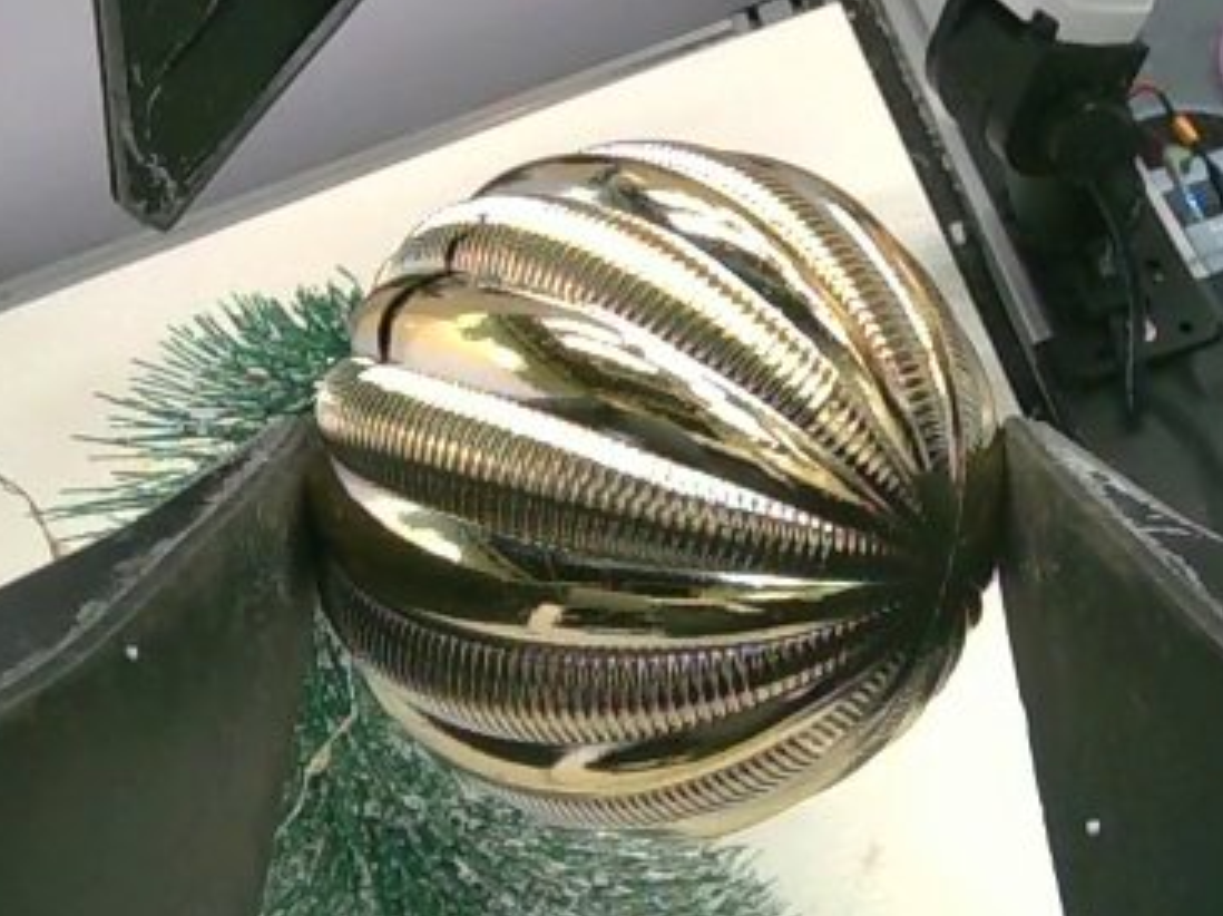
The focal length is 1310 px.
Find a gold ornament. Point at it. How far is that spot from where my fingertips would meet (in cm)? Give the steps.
Where the fingertips would meet: pixel (666, 452), depth: about 14.9 cm
Gold ornament: pixel (659, 429), depth: about 12.2 cm
Forward = object depth - fingertip depth = 12.2 - 14.9 = -2.7 cm
Right of the fingertips: about 0.0 cm
Down from the fingertips: about -0.5 cm
Straight-line distance = sqrt(forward^2 + right^2 + down^2) = sqrt((-2.7)^2 + 0.0^2 + (-0.5)^2) = 2.7 cm
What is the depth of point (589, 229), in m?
0.131
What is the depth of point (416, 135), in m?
0.896
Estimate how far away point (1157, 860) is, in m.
0.097
